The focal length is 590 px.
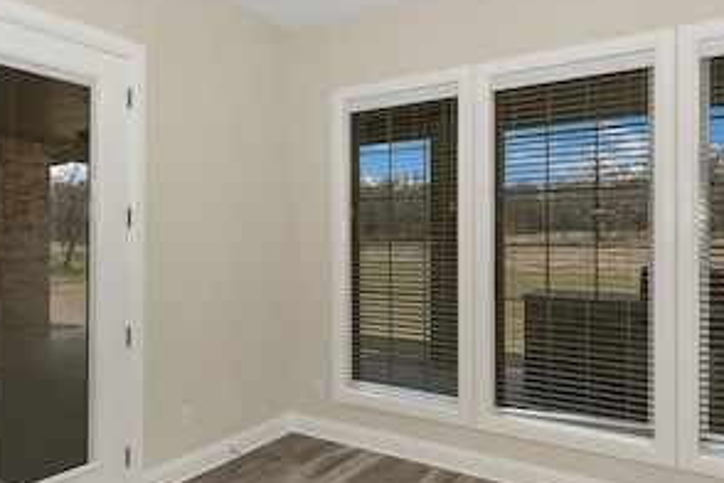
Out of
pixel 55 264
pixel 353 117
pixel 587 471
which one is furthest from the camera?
pixel 353 117

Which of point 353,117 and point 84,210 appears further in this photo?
point 353,117

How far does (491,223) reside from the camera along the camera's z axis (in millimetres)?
3772

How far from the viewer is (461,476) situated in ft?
12.1

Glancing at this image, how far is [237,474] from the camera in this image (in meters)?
3.58

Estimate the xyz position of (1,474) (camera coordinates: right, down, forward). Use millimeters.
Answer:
(-1680, 1085, 2545)

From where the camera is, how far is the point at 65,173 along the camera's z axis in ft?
9.56

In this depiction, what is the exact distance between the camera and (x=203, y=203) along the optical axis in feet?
12.2

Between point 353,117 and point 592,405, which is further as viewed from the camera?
point 353,117

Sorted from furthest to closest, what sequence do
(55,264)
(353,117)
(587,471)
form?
(353,117)
(587,471)
(55,264)

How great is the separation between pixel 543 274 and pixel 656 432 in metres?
1.05

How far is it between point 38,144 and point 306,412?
105 inches

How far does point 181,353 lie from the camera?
3.53 m

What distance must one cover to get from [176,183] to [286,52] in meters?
1.60

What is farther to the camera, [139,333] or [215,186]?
[215,186]

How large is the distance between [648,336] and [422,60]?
7.19ft

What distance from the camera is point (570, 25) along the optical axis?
352cm

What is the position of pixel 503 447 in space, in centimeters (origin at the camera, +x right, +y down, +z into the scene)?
(86, 129, 364)

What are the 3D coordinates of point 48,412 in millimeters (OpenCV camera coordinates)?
(-1585, 866, 2791)

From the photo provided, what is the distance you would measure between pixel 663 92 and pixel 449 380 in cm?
210

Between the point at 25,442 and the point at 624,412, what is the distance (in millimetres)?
3164

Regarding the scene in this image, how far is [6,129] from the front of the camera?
264cm

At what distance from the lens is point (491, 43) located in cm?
377
